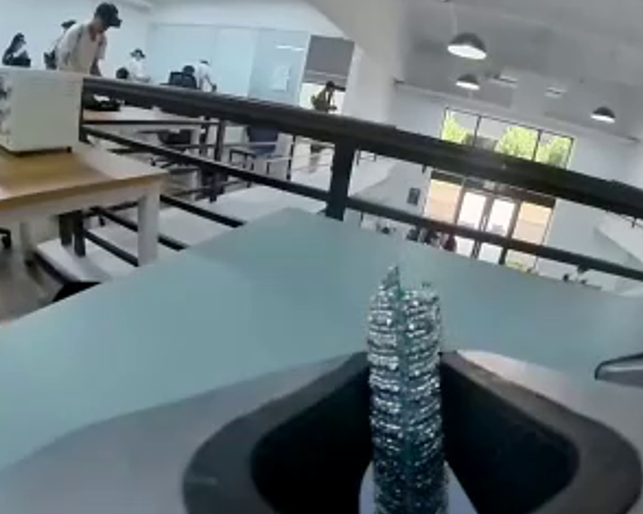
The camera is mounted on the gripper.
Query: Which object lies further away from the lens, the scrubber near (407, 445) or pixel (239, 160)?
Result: pixel (239, 160)
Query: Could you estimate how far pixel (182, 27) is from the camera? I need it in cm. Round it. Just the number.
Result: 508
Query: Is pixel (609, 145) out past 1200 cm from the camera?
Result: No.
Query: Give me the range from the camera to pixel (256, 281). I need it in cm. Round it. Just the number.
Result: 54
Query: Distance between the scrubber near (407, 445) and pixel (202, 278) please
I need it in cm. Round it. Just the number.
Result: 47
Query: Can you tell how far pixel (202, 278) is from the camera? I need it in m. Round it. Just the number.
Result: 0.52
